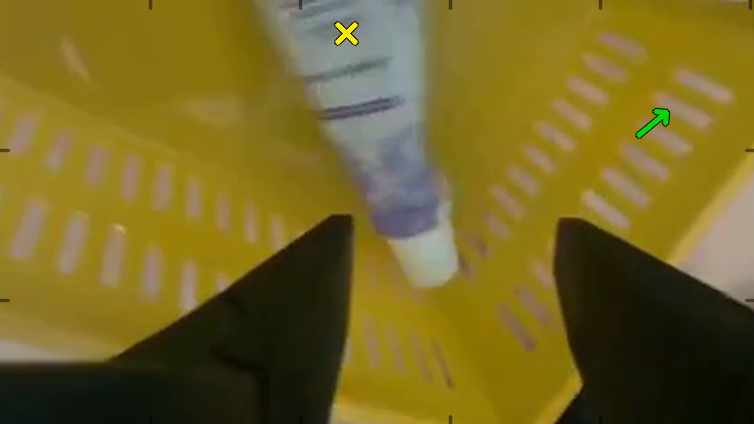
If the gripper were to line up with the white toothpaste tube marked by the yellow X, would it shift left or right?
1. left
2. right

1.

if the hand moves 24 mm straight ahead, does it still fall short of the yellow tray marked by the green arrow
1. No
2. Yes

2.

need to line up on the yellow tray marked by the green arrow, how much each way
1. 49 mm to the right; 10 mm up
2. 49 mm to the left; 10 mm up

1.

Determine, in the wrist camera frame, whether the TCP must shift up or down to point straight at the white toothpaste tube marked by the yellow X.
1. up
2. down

1.

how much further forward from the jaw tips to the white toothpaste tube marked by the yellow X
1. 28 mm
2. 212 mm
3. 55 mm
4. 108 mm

1.

